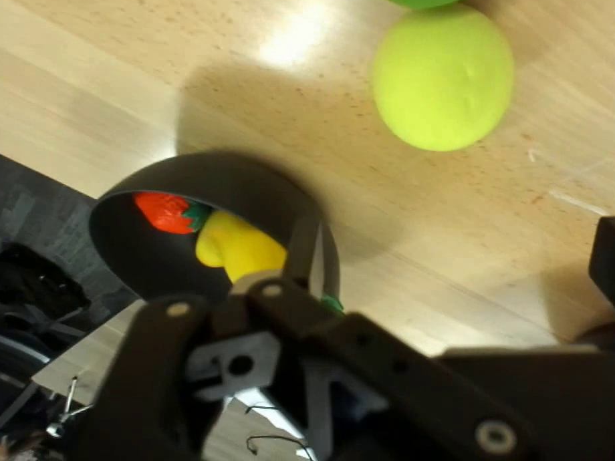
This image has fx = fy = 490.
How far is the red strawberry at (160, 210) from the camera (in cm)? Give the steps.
True size ≈ 4.5 cm
Endpoints: (136, 205), (204, 221)
Apparent size = √((204 - 136)² + (221 - 205)²) = 70 px
Depth = focal length · true size / apparent size = 490 · 4.5 / 70 = 31.5 cm
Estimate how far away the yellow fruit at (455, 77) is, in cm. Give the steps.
True size ≈ 5.9 cm
Endpoints: (372, 92), (514, 67)
Apparent size = √((514 - 372)² + (92 - 67)²) = 144 px
Depth = focal length · true size / apparent size = 490 · 5.9 / 144 = 20.1 cm
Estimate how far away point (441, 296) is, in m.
0.35
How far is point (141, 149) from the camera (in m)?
0.34
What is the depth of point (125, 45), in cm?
28.1
